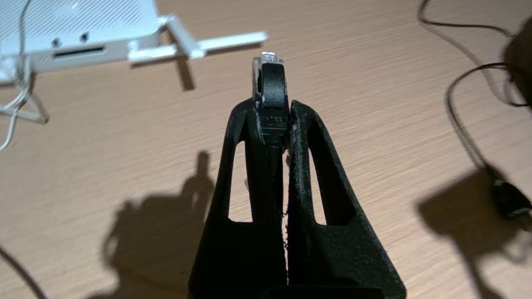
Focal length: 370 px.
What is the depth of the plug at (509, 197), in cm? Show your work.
Physical size ~ 3.1 cm
Opposite edges: (497, 211), (518, 189)
Size in the image = sqrt((518 - 497)**2 + (211 - 189)**2) = 30 px
Distance = focal length * physical size / size in the image = 370 * 3.1 / 30 = 38.2 cm
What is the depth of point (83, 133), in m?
0.388
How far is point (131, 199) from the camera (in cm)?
35.3
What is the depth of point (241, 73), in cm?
44.9
